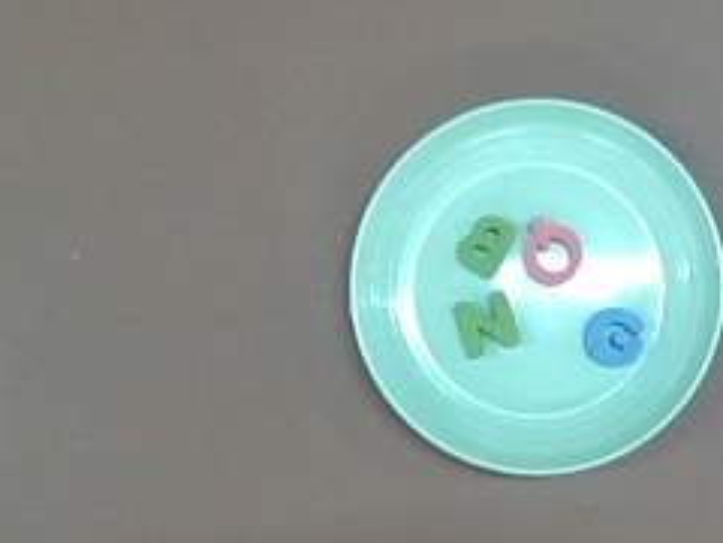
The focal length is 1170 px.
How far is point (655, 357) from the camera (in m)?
0.63
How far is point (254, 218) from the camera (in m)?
0.64
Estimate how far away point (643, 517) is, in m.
0.64
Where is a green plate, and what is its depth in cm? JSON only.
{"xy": [540, 257], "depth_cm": 63.4}
